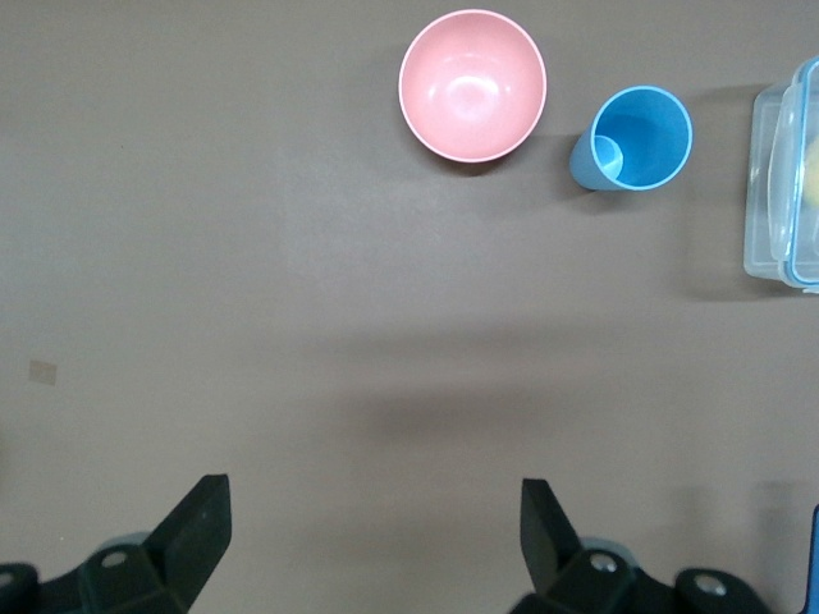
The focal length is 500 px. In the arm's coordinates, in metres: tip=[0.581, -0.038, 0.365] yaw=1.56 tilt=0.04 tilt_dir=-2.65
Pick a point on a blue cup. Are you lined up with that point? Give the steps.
Blue cup: at (634, 137)
Going straight down, the gripper lands at: (407, 338)
Error right in the picture ≈ 0.221 m
Error up in the picture ≈ 0.198 m
Picture right, in the arm's axes = (cos(yaw), sin(yaw)) = (cos(1.56), sin(1.56)) = (0.011, 1.000)
Picture up, in the arm's axes = (-sin(yaw), cos(yaw)) = (-1.000, 0.011)
Move = error right × picture right + error up × picture up = 0.221 × (0.011, 1.000) + 0.198 × (-1.000, 0.011) = (-0.196, 0.223) m
Target = tip + move = (0.581, -0.038) + (-0.196, 0.223) = (0.385, 0.185) m
Length of the move = √((-0.196)² + 0.223²) = 0.297 m
Lined up (within 0.02 m)? 0.297 ≥ 0.02, so no
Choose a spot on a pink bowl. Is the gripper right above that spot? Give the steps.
Pink bowl: at (474, 86)
Going straight down, the gripper lands at: (407, 338)
Error right in the picture ≈ 0.070 m
Error up in the picture ≈ 0.254 m
Picture right, in the arm's axes = (cos(yaw), sin(yaw)) = (cos(1.56), sin(1.56)) = (0.011, 1.000)
Picture up, in the arm's axes = (-sin(yaw), cos(yaw)) = (-1.000, 0.011)
Move = error right × picture right + error up × picture up = 0.070 × (0.011, 1.000) + 0.254 × (-1.000, 0.011) = (-0.253, 0.073) m
Target = tip + move = (0.581, -0.038) + (-0.253, 0.073) = (0.328, 0.035) m
Length of the move = √((-0.253)² + 0.073²) = 0.263 m
Lined up (within 0.02 m)? 0.263 ≥ 0.02, so no
